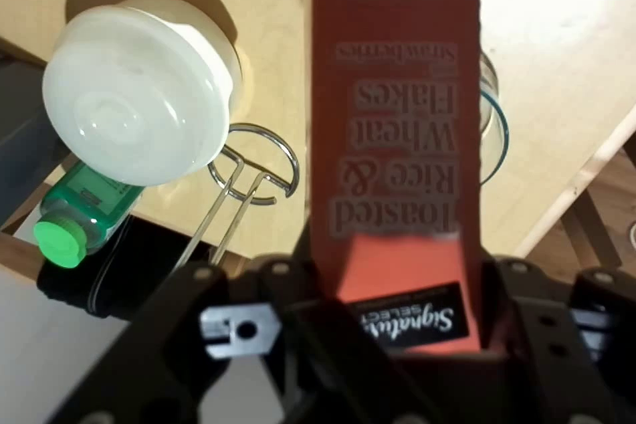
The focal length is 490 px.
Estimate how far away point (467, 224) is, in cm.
12.7
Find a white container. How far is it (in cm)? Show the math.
Pixel: (141, 83)
Edges: (49, 62), (230, 112)
Apparent size = sqrt((230 - 49)**2 + (112 - 62)**2) = 188 px
Physical size ~ 18.4 cm
Depth = focal length * physical size / apparent size = 490 * 18.4 / 188 = 48.0 cm
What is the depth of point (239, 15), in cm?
54.9
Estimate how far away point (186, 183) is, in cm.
74.5
